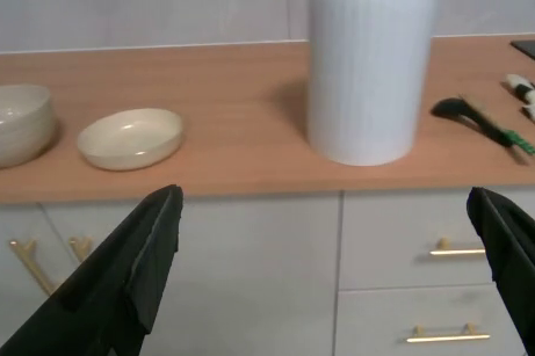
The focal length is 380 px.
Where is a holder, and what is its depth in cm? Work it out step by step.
Location: (368, 75)
Edge pixels: (309, 81), (423, 83)
Size in pixels = √((423 - 309)² + (83 - 81)²) = 114 px
True size ≈ 12.8 cm
Depth = focal length · true size / size in pixels = 380 · 12.8 / 114 = 42.7 cm
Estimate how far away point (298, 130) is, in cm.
53.4
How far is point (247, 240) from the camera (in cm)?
52.5
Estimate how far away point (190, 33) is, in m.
0.886
